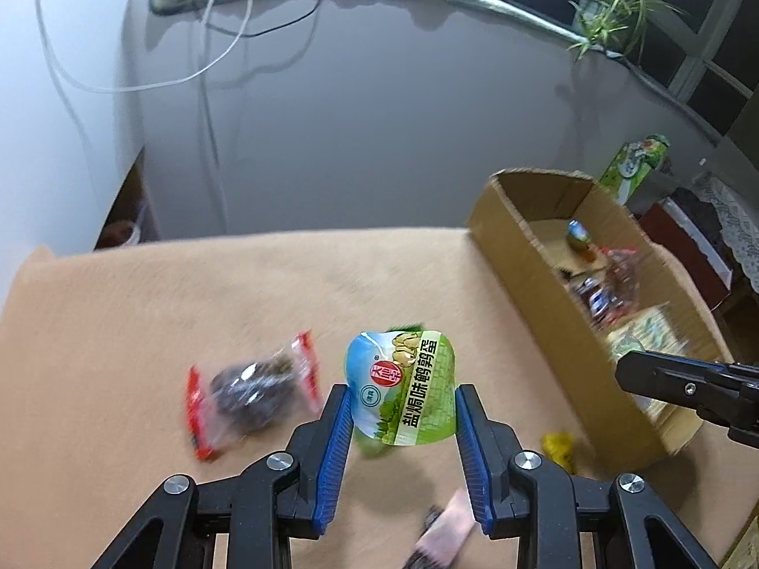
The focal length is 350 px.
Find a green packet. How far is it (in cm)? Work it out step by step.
Pixel: (399, 373)
Edge pixels: (398, 331), (402, 445)
Size in pixels = sqrt((402 - 398)^2 + (445 - 331)^2) = 114 px
Real size: about 3.8 cm
Distance from the camera = focal length * real size / size in pixels = 350 * 3.8 / 114 = 11.7 cm
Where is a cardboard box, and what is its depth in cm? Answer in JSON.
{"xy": [574, 348], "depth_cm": 22.1}
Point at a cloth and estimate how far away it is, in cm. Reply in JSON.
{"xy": [116, 301], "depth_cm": 19.0}
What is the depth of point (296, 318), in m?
0.224
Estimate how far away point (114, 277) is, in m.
0.199
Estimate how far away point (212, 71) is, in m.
0.423
